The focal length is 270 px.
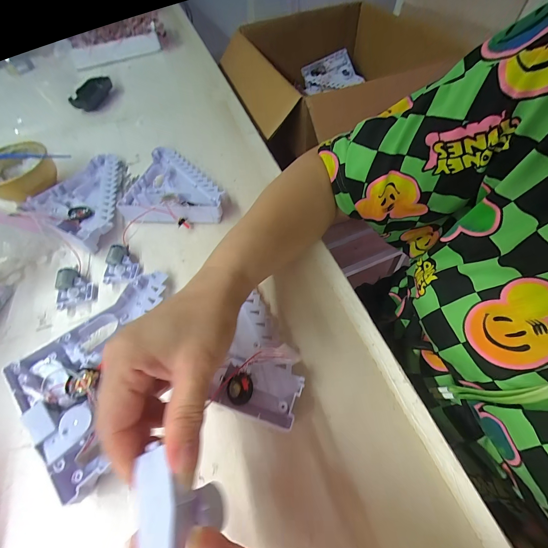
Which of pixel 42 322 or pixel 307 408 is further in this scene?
pixel 42 322

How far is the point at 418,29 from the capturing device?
76.7 centimetres

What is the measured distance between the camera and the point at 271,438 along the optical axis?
0.729 ft

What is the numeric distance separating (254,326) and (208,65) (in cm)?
58.8

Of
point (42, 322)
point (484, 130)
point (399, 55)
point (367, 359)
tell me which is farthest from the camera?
point (399, 55)

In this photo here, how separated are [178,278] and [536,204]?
1.062 feet

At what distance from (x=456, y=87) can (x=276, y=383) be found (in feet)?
0.880

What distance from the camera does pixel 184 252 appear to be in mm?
337

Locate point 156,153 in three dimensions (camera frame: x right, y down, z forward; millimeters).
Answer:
(-187, -191, 428)

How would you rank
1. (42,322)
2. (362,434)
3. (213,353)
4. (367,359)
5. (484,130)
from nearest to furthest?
(213,353)
(484,130)
(362,434)
(367,359)
(42,322)

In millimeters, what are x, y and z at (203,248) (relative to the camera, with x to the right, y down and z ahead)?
(-89, -33, 342)

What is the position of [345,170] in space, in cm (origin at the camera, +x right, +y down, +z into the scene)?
(7.2, -10.5, 27.3)

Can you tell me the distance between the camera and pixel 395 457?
8.27 inches

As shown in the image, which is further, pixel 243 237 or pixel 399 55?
pixel 399 55

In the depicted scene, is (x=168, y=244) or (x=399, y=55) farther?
(x=399, y=55)

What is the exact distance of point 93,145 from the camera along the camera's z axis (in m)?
0.509

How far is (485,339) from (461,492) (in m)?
0.112

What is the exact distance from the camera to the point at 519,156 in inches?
7.11

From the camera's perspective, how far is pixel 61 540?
205 millimetres

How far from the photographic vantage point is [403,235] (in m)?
0.353

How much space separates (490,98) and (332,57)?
768 millimetres

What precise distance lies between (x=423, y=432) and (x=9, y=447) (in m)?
0.350

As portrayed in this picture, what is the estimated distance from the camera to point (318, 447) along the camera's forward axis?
216 mm
